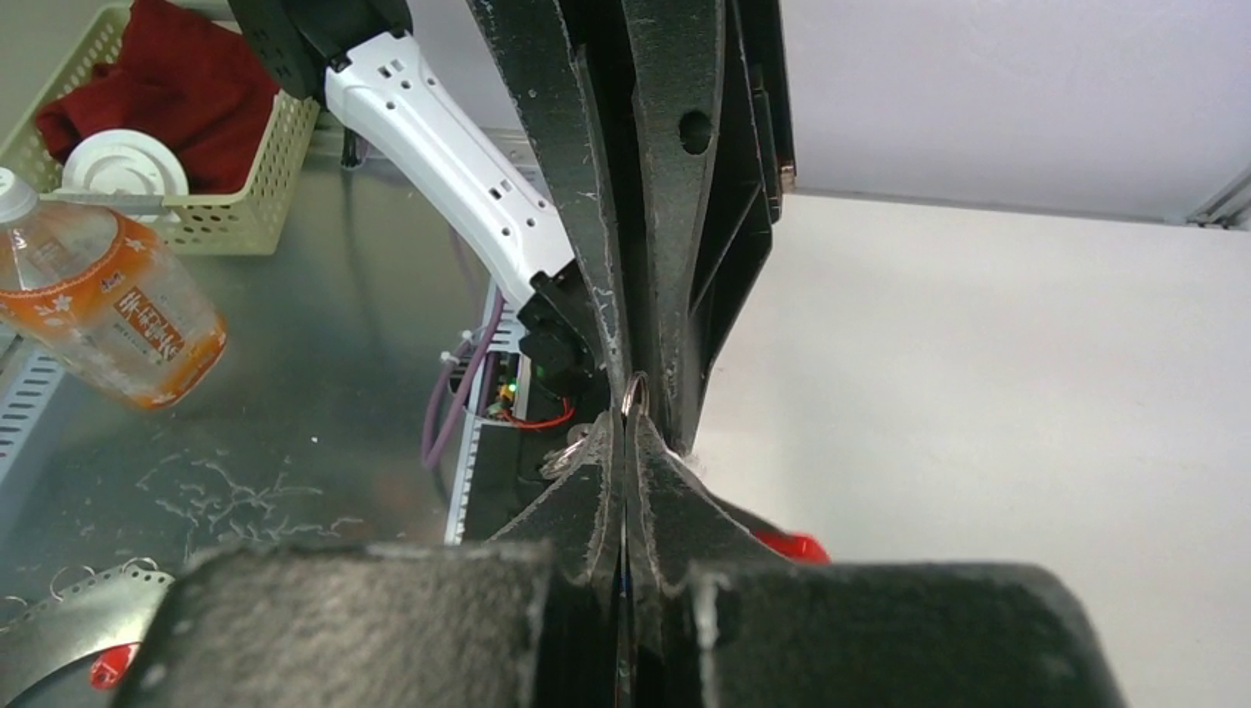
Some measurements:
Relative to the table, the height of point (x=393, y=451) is 0.000 metres.
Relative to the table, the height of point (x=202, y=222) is 0.049 metres.
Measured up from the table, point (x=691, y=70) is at 0.403 metres.
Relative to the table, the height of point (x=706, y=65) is 0.404 metres.
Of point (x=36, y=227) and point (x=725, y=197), point (x=725, y=197) is higher.
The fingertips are 0.350 metres off the table.
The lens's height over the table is 0.486 metres.
